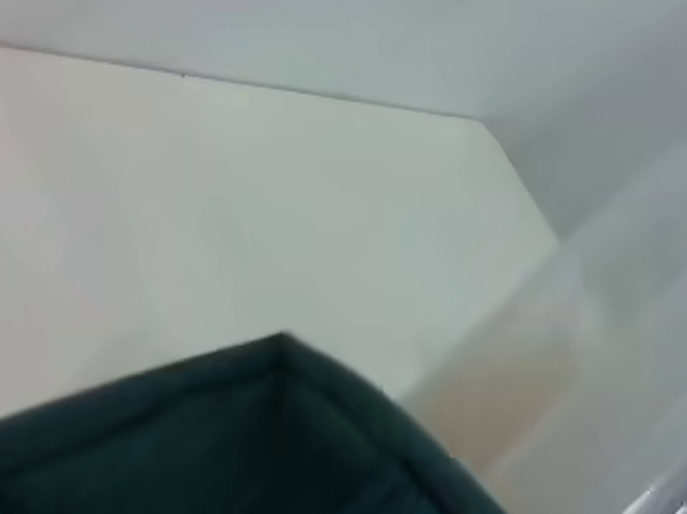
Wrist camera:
distance the point at (577, 152) to the point at (69, 254) (centimetres) = 71.0
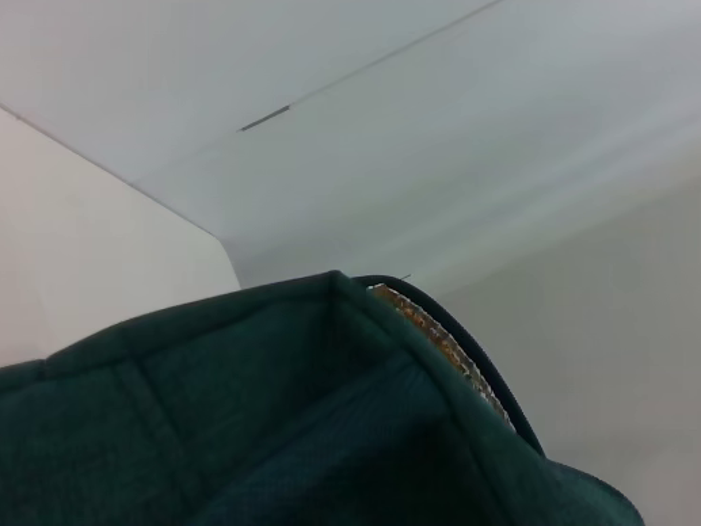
distance the point at (618, 334) to the point at (351, 183) (centimetres) = 79.1
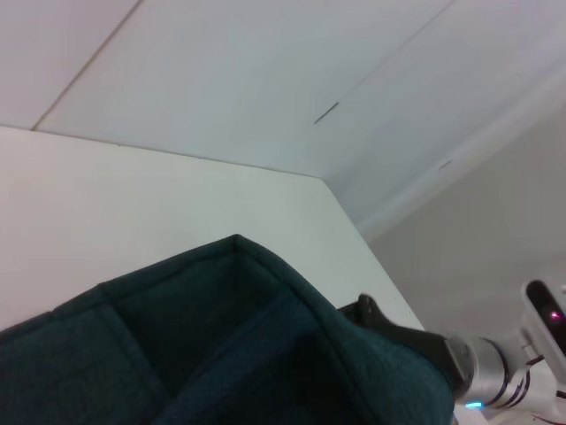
distance the point at (49, 409) to the point at (479, 50) (centimetres) = 72.1
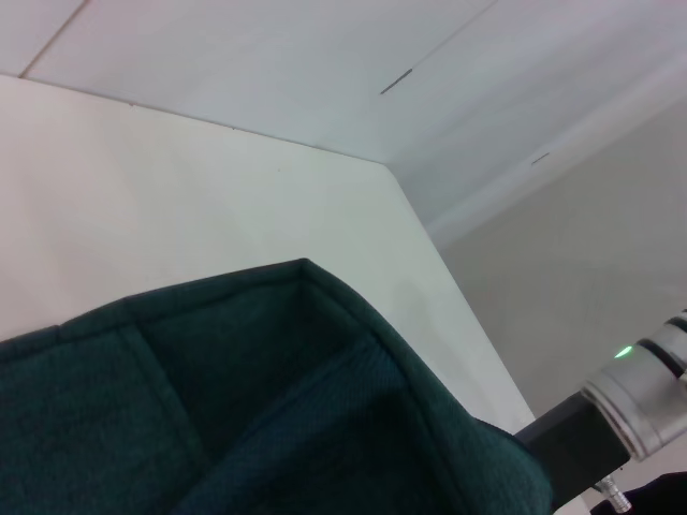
distance the point at (101, 425) to the point at (98, 298) (centimetres) = 9.2
